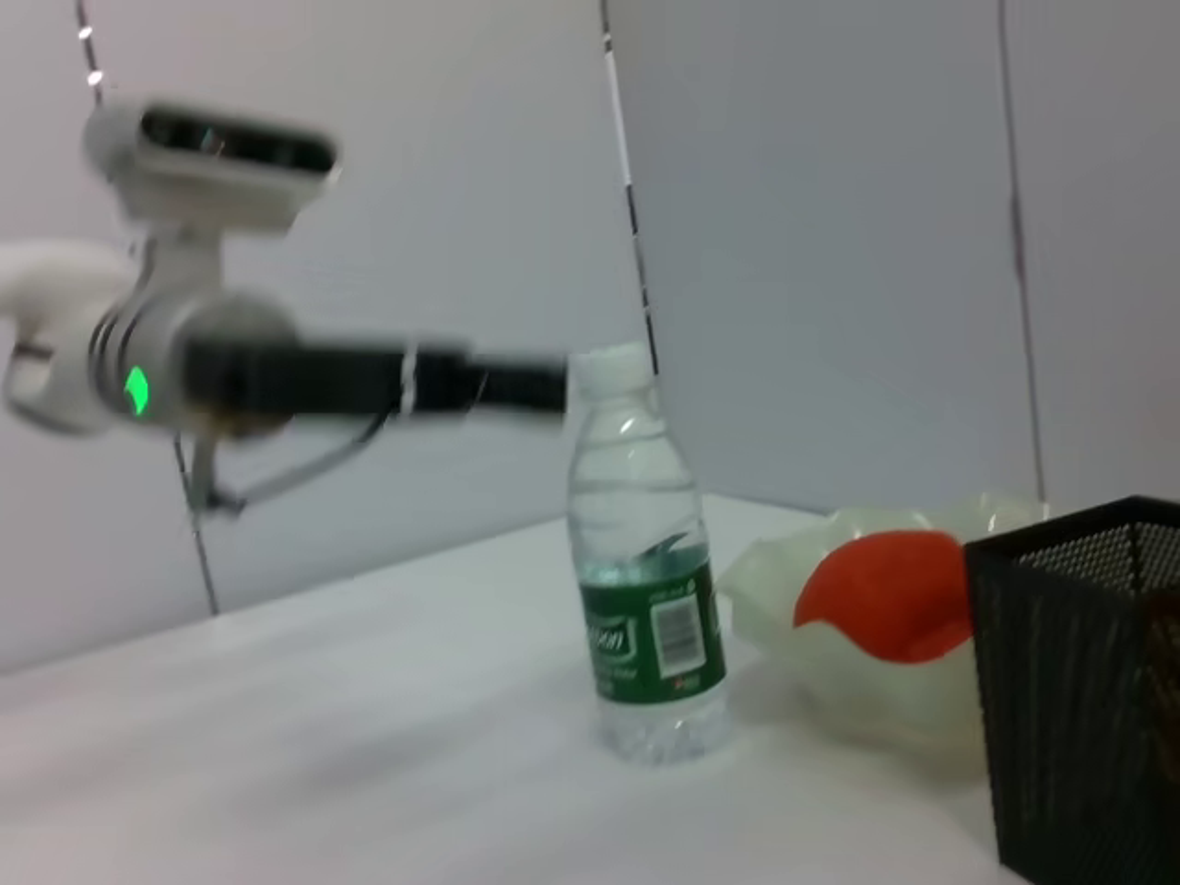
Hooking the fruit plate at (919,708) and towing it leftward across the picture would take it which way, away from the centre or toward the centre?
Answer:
toward the centre
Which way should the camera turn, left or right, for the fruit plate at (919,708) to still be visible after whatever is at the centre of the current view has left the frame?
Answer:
right
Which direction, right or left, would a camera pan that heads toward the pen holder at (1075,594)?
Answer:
right
